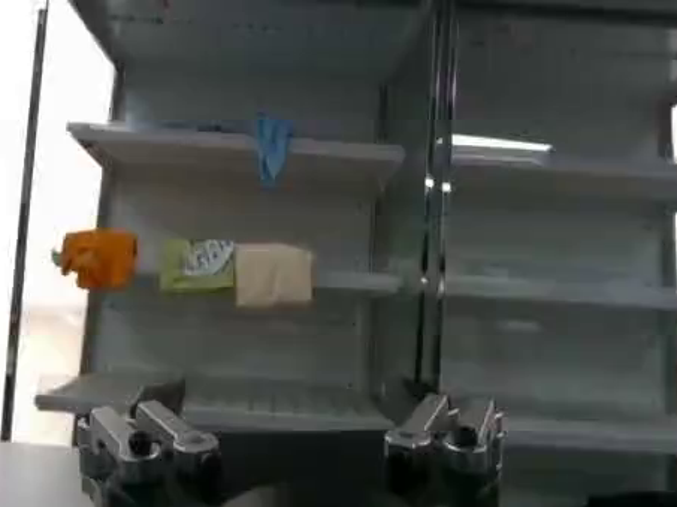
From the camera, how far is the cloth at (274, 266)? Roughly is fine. I'd say 124 cm.
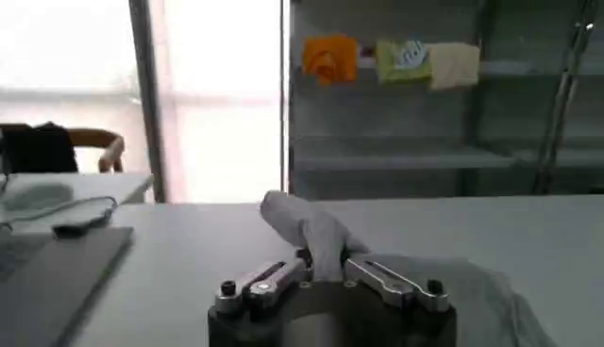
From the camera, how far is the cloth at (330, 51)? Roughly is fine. I'd say 103 cm.
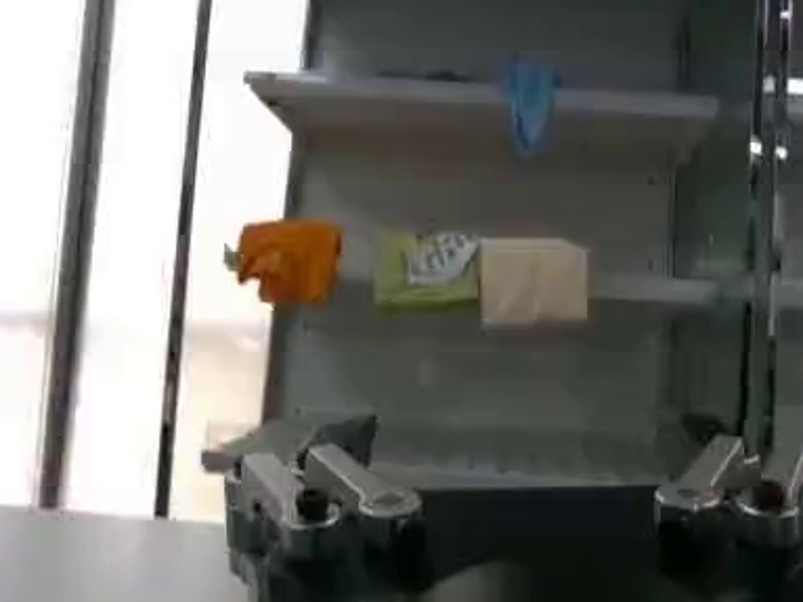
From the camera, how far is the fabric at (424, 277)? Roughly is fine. I'd say 123 cm.
